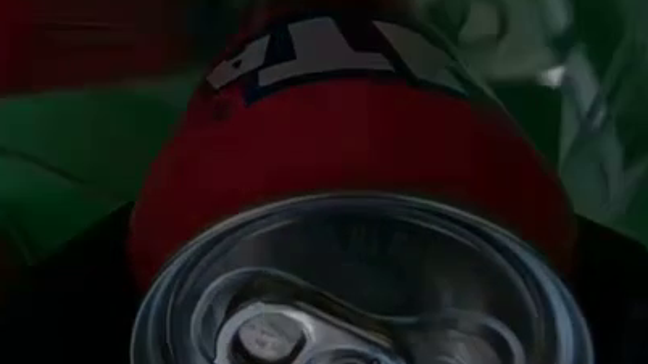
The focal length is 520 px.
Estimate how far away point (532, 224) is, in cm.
6.5
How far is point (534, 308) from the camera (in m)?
0.065
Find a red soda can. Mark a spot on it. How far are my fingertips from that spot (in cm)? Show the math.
Where the fingertips would meet: at (316, 213), depth ≈ 11.0 cm
Red soda can: at (355, 203), depth ≈ 6.3 cm
Forward = object depth − fingertip depth = 6.3 − 11.0 = -4.7 cm
Right of the fingertips ≈ 0.0 cm
Down from the fingertips ≈ -0.9 cm
Straight-line distance = √(forward² + right² + down²) = √((-4.7)² + 0.0² + (-0.9)²) = 4.8 cm
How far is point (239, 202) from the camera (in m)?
0.065
